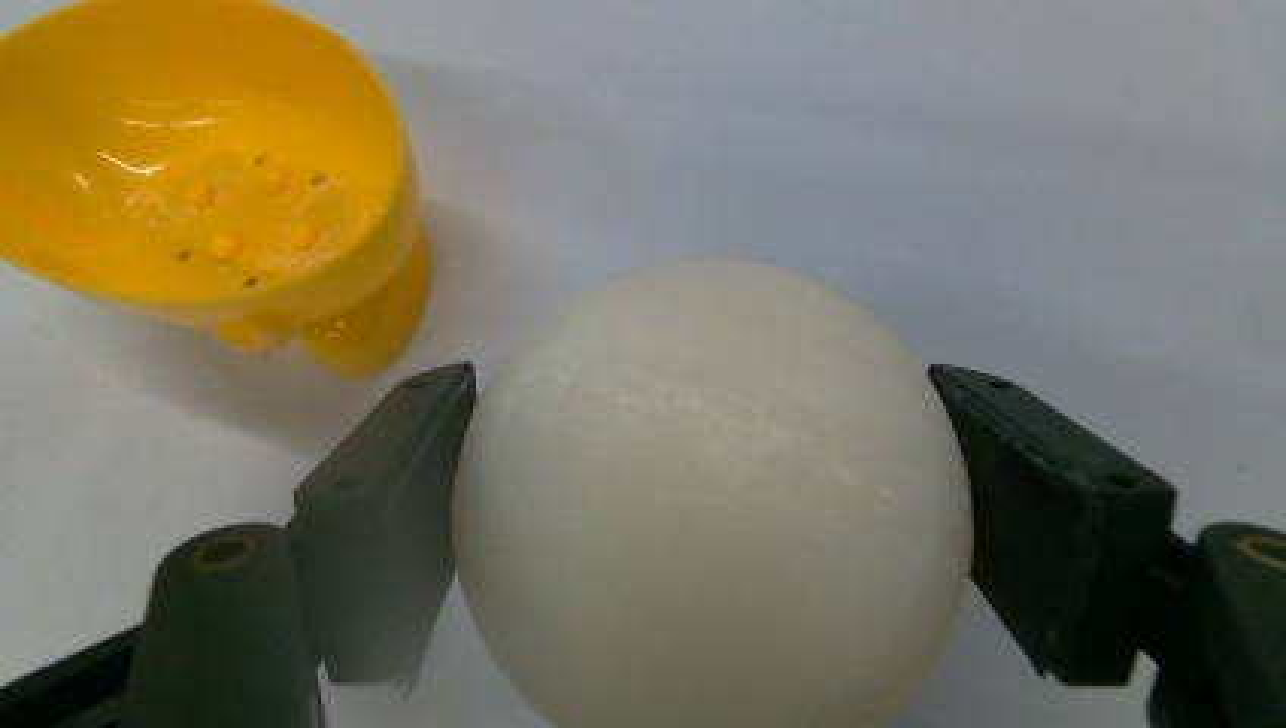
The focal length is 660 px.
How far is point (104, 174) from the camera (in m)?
0.17
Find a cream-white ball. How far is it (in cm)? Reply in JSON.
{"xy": [717, 538], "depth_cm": 6.7}
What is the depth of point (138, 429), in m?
0.18
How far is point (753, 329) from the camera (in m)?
0.07
